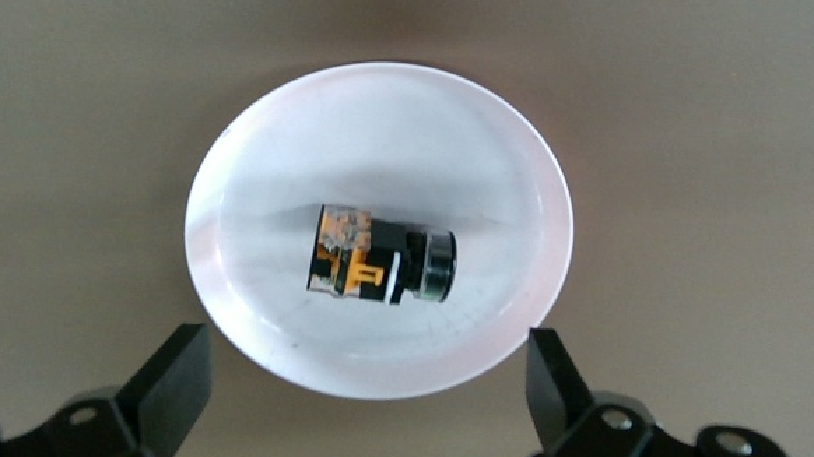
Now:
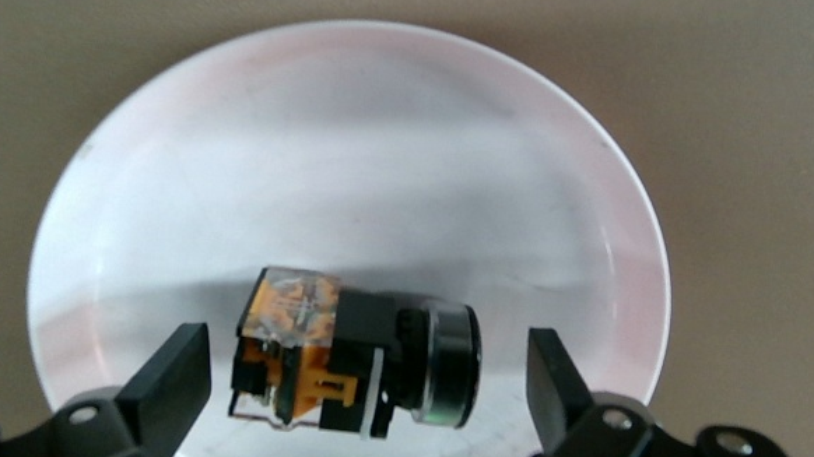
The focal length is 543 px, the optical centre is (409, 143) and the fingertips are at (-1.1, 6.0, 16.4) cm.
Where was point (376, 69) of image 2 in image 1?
[399, 88]
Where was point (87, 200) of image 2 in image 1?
[219, 161]
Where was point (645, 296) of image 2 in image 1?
[559, 234]
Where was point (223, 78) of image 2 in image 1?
[305, 90]
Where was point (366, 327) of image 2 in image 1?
[389, 241]
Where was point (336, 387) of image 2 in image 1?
[370, 274]
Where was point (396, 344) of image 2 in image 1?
[407, 251]
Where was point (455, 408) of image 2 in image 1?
[439, 290]
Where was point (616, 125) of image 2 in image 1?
[546, 127]
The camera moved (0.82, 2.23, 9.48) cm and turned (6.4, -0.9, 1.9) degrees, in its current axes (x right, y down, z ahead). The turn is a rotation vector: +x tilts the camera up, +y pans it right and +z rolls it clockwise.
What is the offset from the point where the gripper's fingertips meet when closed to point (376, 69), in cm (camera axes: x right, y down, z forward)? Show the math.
In image 1: (399, 88)
Lens distortion: small
With the camera's turn undone = (399, 88) rotated by (-6.4, 0.9, -1.9) degrees = (407, 149)
Disparity in y = 149 - 69 = 80 px
Pixels from centre = 149 - 143 = 6 px
Depth = (focal length × move down - pixels from centre × move ahead) / disparity = (543 × 2.23 - 6 × 9.48) / 80 = (1210.89 - 56.88) / 80 = 1154.01 / 80 = 14.4 cm
Right of the camera = (x - centre x) × depth / focal length = (376 - 409) × 14.4 / 543 = -0.9 cm
Down from the camera = (y - centre y) × depth / focal length = (69 - 143) × 14.4 / 543 = -2.0 cm
Offset = (right, down, depth) - fingertips = (-0.9, -2.0, 14.4) - (-1.1, 6.0, 16.4) = (0.2, -8.0, -2.0) cm
Would closing now pinch that exact spot? no
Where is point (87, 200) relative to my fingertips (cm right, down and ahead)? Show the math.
In image 1: (219, 161)
Lens distortion: small
With the camera's turn undone = (219, 161) rotated by (-6.4, 0.9, -1.9) degrees = (228, 228)
Disparity in x = 228 - 87 = 141 px
Pixels from centre = 228 - 409 = -181 px
Depth = (focal length × move right - pixels from centre × move ahead) / disparity = (543 × 0.82 - (-181) × 9.48) / 141 = (445.26 - (-1715.88)) / 141 = 2161.14 / 141 = 15.3 cm
Right of the camera = (x - centre x) × depth / focal length = (87 - 409) × 15.3 / 543 = -9.1 cm
Down from the camera = (y - centre y) × depth / focal length = (200 - 143) × 15.3 / 543 = 1.6 cm
Offset = (right, down, depth) - fingertips = (-9.1, 1.6, 15.3) - (-1.1, 6.0, 16.4) = (-8.0, -4.4, -1.1) cm
Would closing now pinch that exact spot? no
